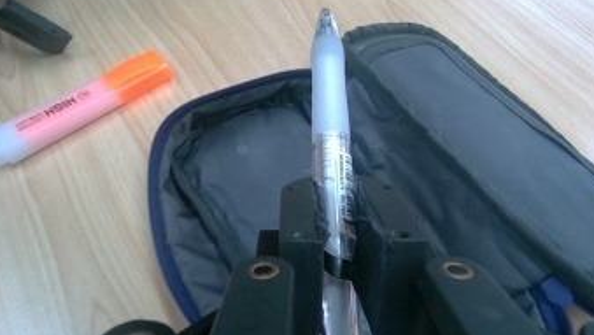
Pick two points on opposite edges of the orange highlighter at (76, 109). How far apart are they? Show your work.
Actual size ≈ 2.2 cm
Edge pixels: (69, 93), (84, 125)
Size in the image = √((84 − 69)² + (125 − 93)²) = 35 px
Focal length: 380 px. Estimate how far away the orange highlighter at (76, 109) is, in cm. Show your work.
Depth = focal length × actual size ÷ size in the image = 380 × 2.2 ÷ 35 = 23.9 cm
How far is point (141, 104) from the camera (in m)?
0.258
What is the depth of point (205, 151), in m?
0.226
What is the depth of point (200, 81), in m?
0.270
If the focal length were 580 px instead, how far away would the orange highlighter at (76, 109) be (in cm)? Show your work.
Depth = focal length × actual size ÷ size in the image = 580 × 2.2 ÷ 35 = 36.5 cm
